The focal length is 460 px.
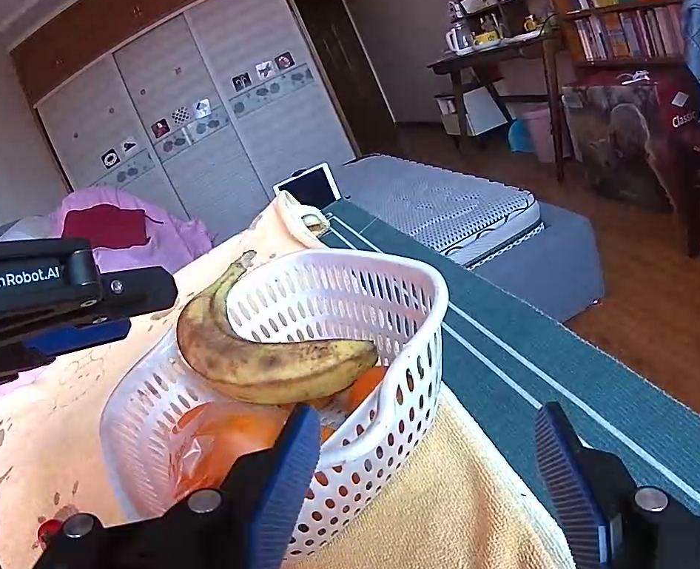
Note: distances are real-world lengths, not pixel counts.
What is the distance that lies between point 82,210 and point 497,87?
2826 mm

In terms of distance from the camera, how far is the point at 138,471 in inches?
7.40

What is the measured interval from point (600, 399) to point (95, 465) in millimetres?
364

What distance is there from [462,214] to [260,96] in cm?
289.6

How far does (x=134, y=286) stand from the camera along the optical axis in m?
0.166

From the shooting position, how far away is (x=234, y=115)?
3562 mm

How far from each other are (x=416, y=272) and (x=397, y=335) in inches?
1.82

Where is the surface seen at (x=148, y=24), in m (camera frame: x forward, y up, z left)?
(3.105, 2.150, 1.776)

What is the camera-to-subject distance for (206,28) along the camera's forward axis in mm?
3250

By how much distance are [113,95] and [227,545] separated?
4.101 metres

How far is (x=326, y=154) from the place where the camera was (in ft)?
12.544

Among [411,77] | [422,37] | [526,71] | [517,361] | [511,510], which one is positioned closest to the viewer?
[511,510]

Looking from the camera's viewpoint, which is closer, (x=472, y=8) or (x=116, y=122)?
(x=472, y=8)

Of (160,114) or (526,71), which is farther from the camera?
(160,114)

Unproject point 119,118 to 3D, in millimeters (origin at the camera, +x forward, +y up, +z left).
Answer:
(3326, 1386, 1994)

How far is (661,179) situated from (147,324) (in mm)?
1712

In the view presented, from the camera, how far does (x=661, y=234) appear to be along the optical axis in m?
1.356

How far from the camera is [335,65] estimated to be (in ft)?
16.968

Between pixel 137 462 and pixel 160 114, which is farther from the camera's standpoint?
pixel 160 114

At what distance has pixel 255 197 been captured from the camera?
381.1cm

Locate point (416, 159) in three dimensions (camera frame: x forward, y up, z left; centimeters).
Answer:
(369.0, 104.8, -53.4)

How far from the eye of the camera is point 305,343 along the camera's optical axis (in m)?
0.221

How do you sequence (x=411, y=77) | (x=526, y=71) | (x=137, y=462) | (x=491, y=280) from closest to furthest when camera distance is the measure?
(x=137, y=462) < (x=491, y=280) < (x=526, y=71) < (x=411, y=77)
